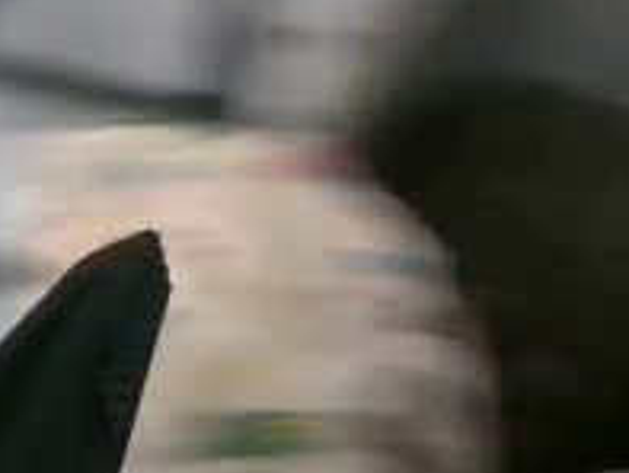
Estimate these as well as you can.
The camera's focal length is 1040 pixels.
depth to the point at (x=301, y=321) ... 270 mm
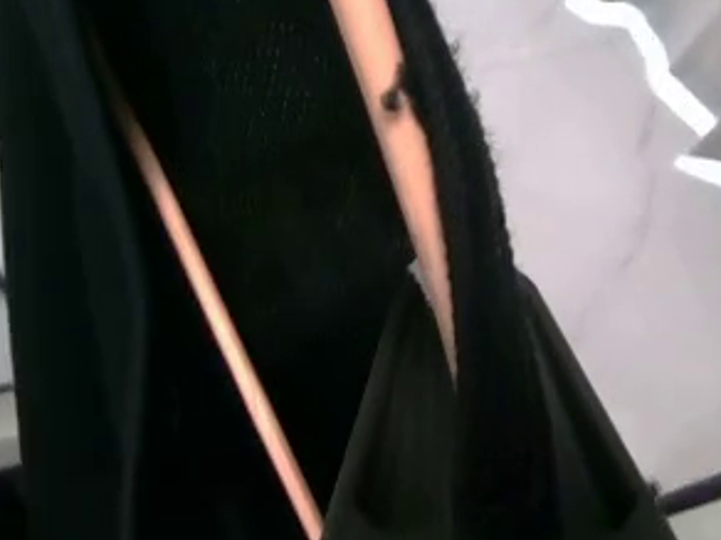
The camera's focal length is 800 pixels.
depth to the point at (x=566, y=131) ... 1465 mm
